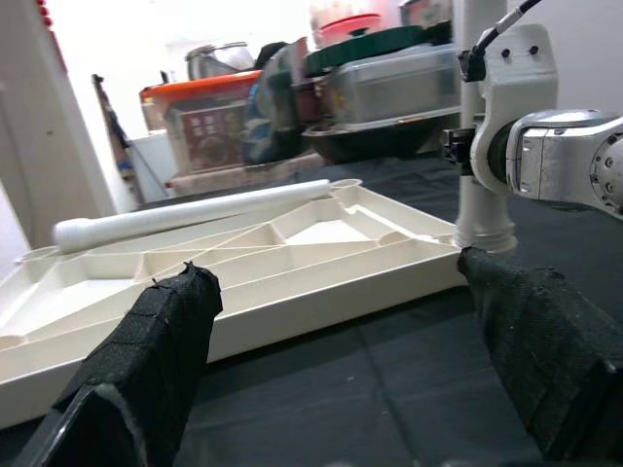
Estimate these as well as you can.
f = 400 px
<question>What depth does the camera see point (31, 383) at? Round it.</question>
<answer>23 cm.</answer>
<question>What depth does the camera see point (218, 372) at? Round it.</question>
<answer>26 cm.</answer>
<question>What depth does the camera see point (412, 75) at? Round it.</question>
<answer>84 cm.</answer>
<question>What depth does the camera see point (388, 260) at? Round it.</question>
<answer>33 cm.</answer>
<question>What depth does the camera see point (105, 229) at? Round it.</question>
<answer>48 cm.</answer>
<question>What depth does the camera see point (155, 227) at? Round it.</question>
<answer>48 cm.</answer>
